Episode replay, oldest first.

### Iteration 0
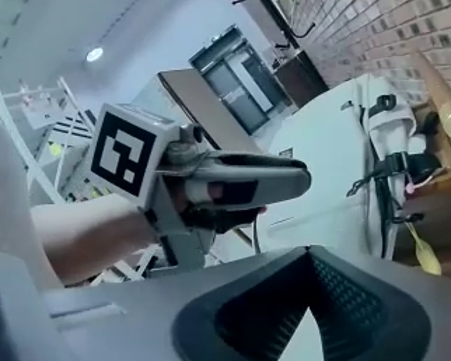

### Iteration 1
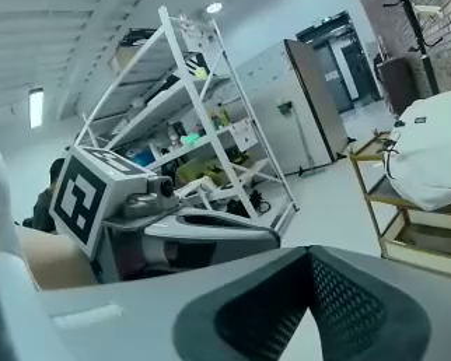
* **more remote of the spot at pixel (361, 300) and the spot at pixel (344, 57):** the spot at pixel (344, 57)
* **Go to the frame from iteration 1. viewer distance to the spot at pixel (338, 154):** 265.5 centimeters
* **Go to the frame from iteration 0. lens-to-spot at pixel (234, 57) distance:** 526.3 centimeters
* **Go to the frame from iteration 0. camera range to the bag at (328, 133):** 34.3 centimeters
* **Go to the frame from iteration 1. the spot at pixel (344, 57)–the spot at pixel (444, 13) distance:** 482.2 centimeters
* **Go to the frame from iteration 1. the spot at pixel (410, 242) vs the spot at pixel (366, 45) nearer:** the spot at pixel (410, 242)
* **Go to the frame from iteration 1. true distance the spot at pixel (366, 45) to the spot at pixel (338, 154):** 387.5 centimeters
